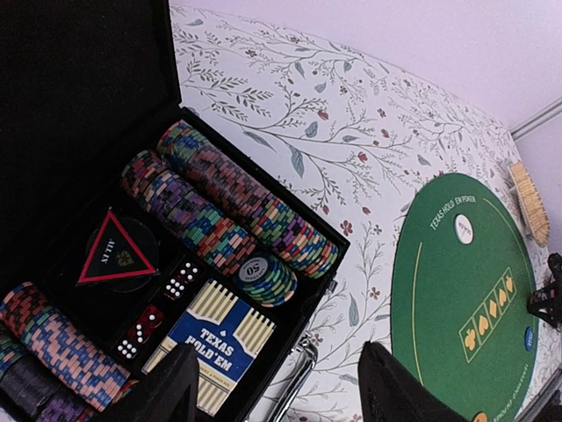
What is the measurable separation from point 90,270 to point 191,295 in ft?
0.26

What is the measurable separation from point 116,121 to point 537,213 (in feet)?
2.83

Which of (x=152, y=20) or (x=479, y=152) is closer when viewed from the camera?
(x=152, y=20)

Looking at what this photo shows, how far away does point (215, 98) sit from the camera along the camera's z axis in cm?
31.5

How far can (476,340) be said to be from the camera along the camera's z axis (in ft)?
1.14

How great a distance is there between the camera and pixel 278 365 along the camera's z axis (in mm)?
210

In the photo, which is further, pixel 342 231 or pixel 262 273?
pixel 342 231

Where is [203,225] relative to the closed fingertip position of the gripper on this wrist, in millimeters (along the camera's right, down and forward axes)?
(-56, -38, 122)

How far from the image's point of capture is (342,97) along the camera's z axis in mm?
400

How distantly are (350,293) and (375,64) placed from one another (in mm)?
399

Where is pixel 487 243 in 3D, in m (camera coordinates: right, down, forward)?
(0.364, 0.063, 0.432)

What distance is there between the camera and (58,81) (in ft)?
0.46

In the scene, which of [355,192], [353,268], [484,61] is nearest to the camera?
[353,268]

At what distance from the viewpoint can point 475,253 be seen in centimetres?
40.5

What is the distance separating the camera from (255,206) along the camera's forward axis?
239 millimetres

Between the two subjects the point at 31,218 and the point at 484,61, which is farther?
the point at 484,61

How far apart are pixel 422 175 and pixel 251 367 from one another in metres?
0.36

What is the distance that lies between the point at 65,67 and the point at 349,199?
0.989 feet

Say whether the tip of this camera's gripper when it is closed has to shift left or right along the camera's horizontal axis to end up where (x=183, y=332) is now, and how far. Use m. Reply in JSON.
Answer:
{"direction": "left", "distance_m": 0.069}

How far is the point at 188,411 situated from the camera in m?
0.08

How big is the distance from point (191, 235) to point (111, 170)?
8.2cm

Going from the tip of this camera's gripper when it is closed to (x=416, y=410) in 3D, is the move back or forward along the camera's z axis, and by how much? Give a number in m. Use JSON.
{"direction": "back", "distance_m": 0.040}

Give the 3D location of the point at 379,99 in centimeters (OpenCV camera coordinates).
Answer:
(16.1, -16.9, 43.7)

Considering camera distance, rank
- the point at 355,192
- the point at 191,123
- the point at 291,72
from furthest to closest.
the point at 291,72
the point at 355,192
the point at 191,123

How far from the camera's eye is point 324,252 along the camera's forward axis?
0.25 meters

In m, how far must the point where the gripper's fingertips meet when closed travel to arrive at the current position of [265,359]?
0.14

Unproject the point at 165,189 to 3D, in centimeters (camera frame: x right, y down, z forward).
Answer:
(-8.4, -1.3, 21.3)
